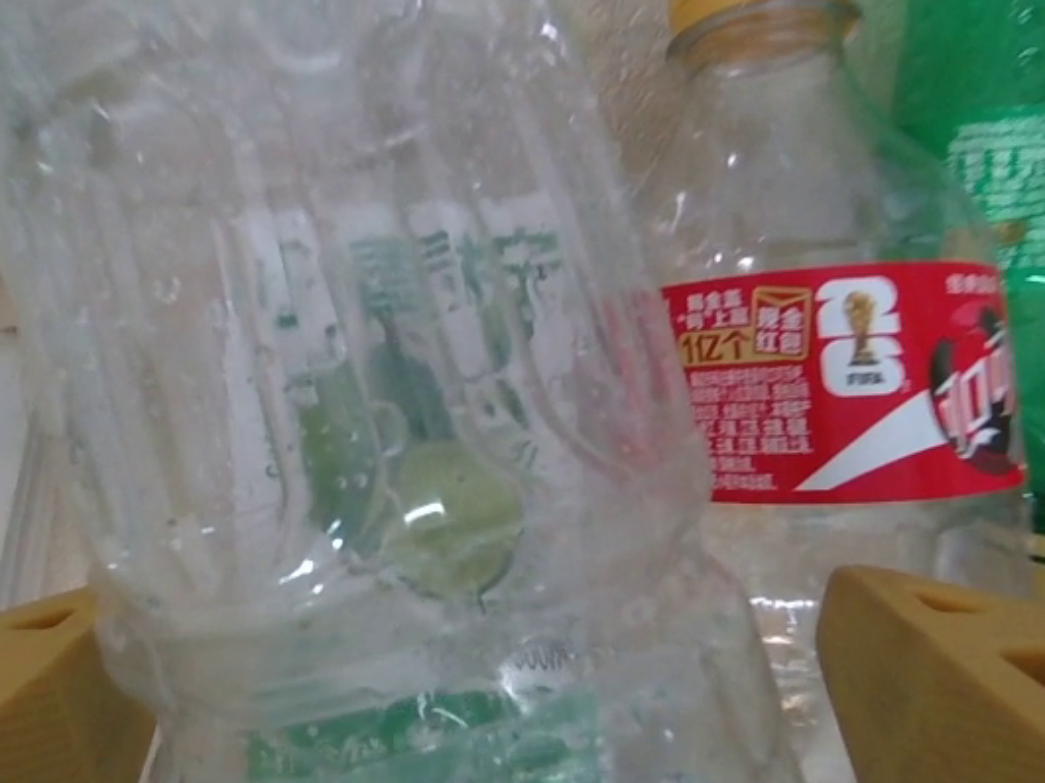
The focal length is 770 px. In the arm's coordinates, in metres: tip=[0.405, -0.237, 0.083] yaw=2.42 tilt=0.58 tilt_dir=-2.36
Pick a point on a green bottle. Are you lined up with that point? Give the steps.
Green bottle: pixel (1010, 48)
Where the gripper would land: (479, 571)
Gap right in the picture ~ 0.093 m
Gap up in the picture ~ 0.088 m
Picture right, in the arm's axes = (cos(yaw), sin(yaw)) = (cos(2.42), sin(2.42)) = (-0.751, 0.661)
Picture up, in the arm's axes = (-sin(yaw), cos(yaw)) = (-0.661, -0.751)
Move = gap right * picture right + gap up * picture up = 0.093 * (-0.751, 0.661) + 0.088 * (-0.661, -0.751) = (-0.128, -0.005) m
Target = tip + move = (0.405, -0.237) + (-0.128, -0.005) = (0.277, -0.242) m
Length of the move = sqrt((-0.128)**2 + (-0.005)**2) = 0.128 m
Lined up (within 0.02 m)? 0.128 >= 0.02, so no
